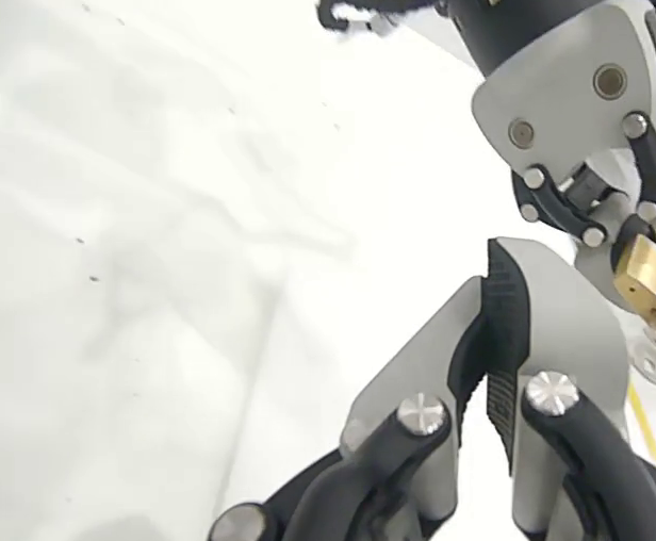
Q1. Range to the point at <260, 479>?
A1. The distance from the camera to the point at <260, 479> is 0.283 metres.

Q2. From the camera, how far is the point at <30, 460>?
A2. The depth at the point at <30, 460> is 0.245 metres.

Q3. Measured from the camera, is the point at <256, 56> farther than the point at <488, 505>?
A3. Yes

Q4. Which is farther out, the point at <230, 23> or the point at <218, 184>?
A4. Of the point at <230, 23> and the point at <218, 184>, the more remote from the camera is the point at <230, 23>.

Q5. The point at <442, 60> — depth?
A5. From the lens, the point at <442, 60> is about 0.654 metres away.

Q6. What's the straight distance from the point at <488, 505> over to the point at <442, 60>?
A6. Measured point to point, the point at <488, 505> and the point at <442, 60> are 0.548 metres apart.

